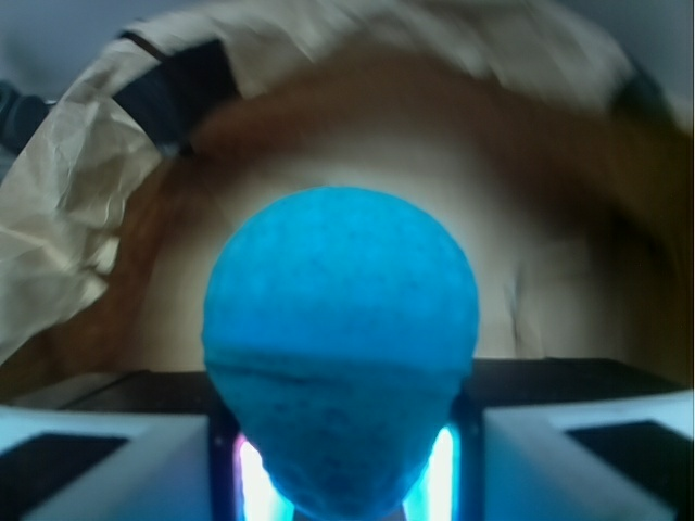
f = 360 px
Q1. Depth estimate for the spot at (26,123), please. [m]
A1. Roughly 0.186 metres

